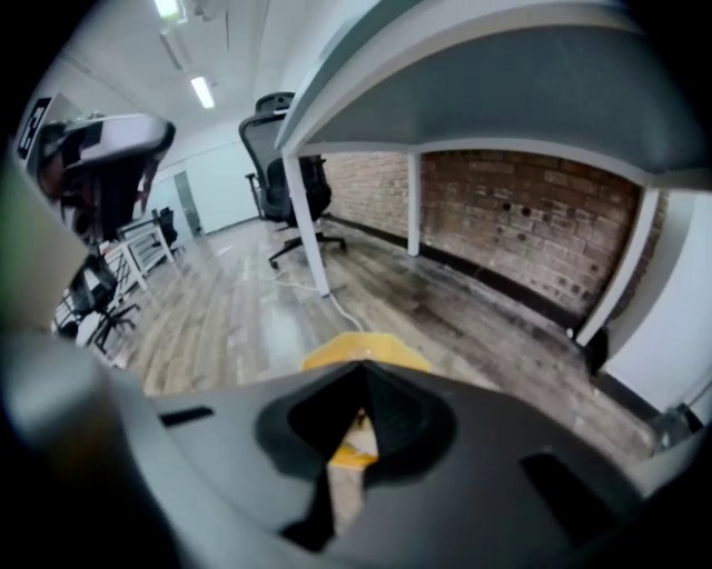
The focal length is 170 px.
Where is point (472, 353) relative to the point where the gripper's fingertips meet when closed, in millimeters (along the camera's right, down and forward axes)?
(400, 220, 399)

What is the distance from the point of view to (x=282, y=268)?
124.4cm

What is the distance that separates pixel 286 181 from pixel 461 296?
1.193 m

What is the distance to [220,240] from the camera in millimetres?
2553

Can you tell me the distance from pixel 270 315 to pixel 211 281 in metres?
0.966

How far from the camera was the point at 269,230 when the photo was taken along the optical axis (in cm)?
244.8

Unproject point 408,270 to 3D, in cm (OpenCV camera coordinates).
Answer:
(29.0, -4.5, 101.7)

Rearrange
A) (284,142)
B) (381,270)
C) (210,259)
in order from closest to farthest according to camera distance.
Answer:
(284,142), (381,270), (210,259)

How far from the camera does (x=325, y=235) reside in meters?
1.848

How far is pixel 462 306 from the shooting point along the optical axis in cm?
70.6

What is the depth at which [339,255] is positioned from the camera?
132.5cm

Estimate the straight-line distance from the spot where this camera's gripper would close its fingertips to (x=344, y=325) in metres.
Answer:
0.627

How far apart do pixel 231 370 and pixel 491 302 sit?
3.915ft

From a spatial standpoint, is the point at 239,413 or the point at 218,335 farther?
the point at 218,335

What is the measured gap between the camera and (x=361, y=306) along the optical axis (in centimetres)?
79.8

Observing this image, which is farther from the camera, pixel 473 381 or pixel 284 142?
pixel 284 142

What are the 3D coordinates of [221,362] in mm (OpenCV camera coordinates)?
(-606, 368, 550)

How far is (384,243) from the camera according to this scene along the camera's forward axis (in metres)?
1.416

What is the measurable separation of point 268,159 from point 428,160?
0.941 m

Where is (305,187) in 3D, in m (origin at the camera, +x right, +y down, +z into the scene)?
(-0.372, -0.592, 0.983)

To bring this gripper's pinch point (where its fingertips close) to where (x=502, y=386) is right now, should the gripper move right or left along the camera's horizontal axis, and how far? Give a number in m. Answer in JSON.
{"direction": "right", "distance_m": 0.452}

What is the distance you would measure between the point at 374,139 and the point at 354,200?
1099mm

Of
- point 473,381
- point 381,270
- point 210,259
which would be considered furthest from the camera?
point 210,259

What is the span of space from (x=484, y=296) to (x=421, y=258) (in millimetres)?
502

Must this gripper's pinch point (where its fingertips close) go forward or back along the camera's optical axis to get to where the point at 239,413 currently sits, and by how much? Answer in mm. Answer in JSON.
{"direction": "back", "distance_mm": 65}

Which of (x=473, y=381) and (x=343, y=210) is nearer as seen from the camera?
(x=473, y=381)

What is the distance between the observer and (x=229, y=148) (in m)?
2.796
